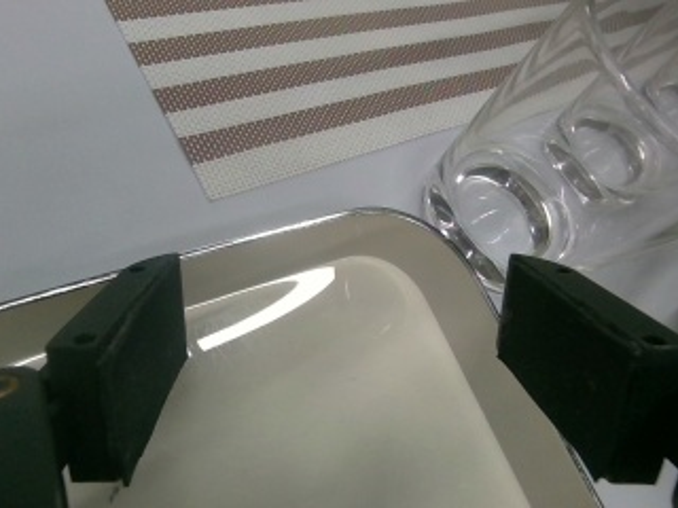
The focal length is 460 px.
Looking through the camera, the spot at [280, 172] is about 16 centimetres away.
In the real scene, the spot at [117, 466] and the spot at [153, 94] are separated by 13 centimetres, point to point.
The spot at [280, 172] and the spot at [272, 282] are 5 centimetres apart.
The spot at [117, 466] sits 6 centimetres from the camera.
From the lens, the spot at [439, 477] is about 14 centimetres away.
The range from the camera to the spot at [189, 348] is 12 centimetres.
Looking through the camera, the spot at [153, 94] is about 16 centimetres away.
